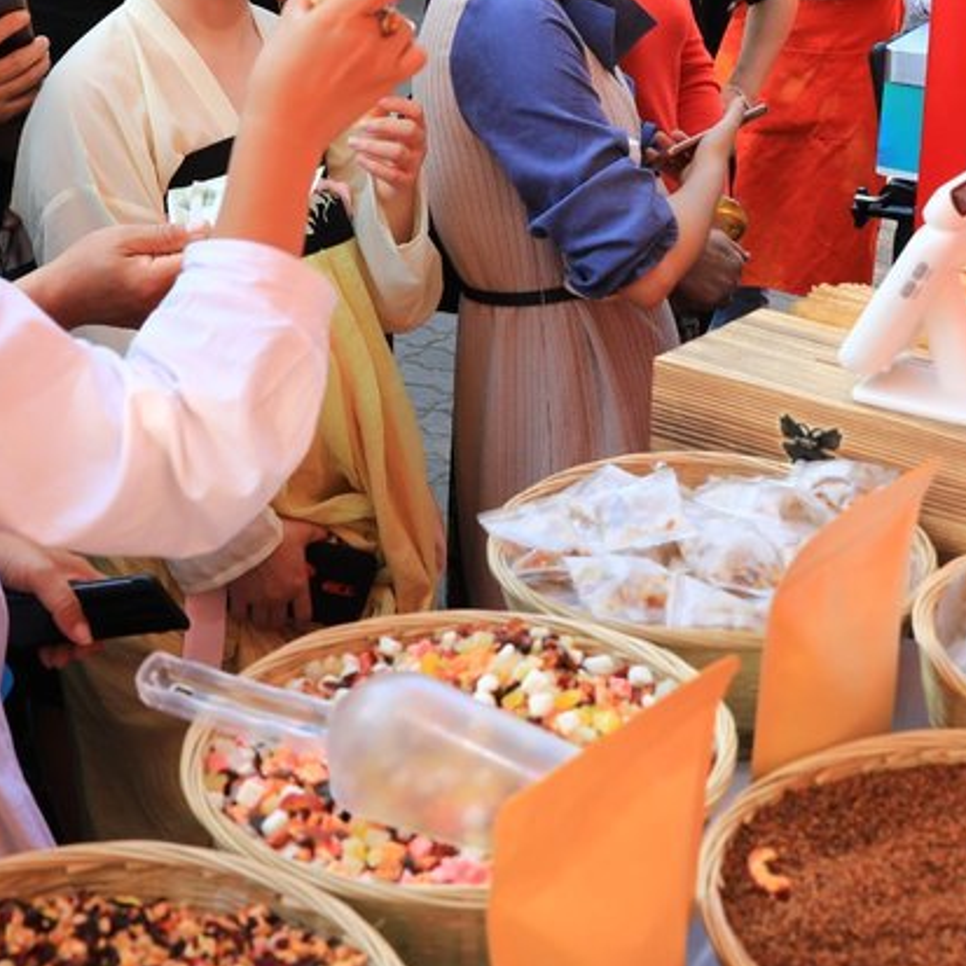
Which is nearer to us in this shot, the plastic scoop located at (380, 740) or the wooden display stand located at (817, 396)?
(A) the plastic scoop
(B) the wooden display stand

A

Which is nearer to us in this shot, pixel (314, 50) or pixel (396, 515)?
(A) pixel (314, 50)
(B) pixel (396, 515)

A

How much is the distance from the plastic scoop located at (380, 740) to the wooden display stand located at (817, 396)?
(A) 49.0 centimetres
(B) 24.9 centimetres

A

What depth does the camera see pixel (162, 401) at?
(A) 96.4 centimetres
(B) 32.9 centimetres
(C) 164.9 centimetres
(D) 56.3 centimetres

A

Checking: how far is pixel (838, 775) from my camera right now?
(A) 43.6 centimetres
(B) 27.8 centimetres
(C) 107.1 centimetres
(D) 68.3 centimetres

C

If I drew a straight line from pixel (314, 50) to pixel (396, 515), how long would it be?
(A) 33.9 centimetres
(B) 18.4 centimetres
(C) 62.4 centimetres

C

